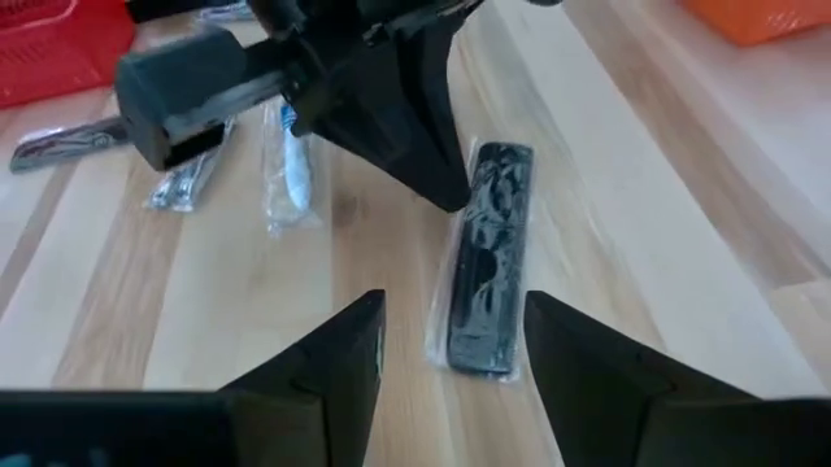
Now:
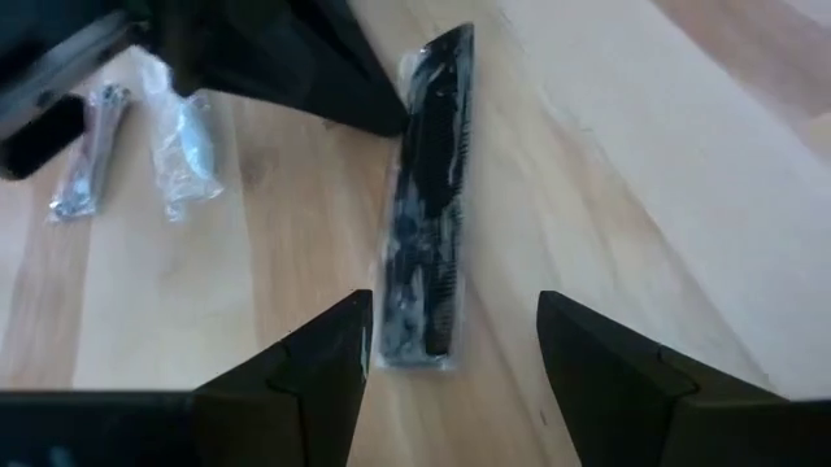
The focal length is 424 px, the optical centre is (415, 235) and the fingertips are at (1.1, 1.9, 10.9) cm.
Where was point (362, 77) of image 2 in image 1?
[444, 160]
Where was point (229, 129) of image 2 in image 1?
[325, 173]
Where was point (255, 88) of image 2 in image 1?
[359, 148]
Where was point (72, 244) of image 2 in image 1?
[162, 231]
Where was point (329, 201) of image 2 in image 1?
[407, 255]
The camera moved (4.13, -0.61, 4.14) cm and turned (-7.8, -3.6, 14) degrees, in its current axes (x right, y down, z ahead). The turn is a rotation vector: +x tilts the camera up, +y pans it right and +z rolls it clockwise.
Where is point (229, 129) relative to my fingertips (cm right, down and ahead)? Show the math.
In image 1: (325, 173)
Lens distortion: small
With the camera's turn undone = (325, 173) rotated by (7.8, 3.6, -14) degrees = (331, 135)
Parallax in x = 331 - 229 = 102 px
Pixels from centre = 331 - 415 = -84 px
Depth = (focal length * move right - pixels from centre * move ahead) / parallax = (424 * 4.13 - (-84) * 4.14) / 102 = (1751.12 - (-347.76)) / 102 = 2098.88 / 102 = 20.6 cm
Right of the camera = (x - centre x) * depth / focal length = (229 - 415) * 20.6 / 424 = -9.0 cm
Down from the camera = (y - centre y) * depth / focal length = (129 - 235) * 20.6 / 424 = -5.2 cm
Offset = (right, down, depth) - fingertips = (-9.0, -5.2, 20.6) - (1.1, 1.9, 10.9) = (-10.1, -7.1, 9.7) cm
If I closed now, would that point be between the fingertips? no
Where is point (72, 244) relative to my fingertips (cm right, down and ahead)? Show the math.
In image 1: (162, 231)
Lens distortion: small
With the camera's turn undone = (162, 231) rotated by (7.8, 3.6, -14) degrees = (196, 231)
Parallax in x = 196 - 72 = 124 px
Pixels from centre = 196 - 415 = -219 px
Depth = (focal length * move right - pixels from centre * move ahead) / parallax = (424 * 4.13 - (-219) * 4.14) / 124 = (1751.12 - (-906.66)) / 124 = 2657.78 / 124 = 21.4 cm
Right of the camera ~ -17.5 cm
Down from the camera ~ 0.5 cm
Offset = (right, down, depth) - fingertips = (-17.5, 0.5, 21.4) - (1.1, 1.9, 10.9) = (-18.6, -1.4, 10.5) cm
If I closed now, would that point be between the fingertips? no
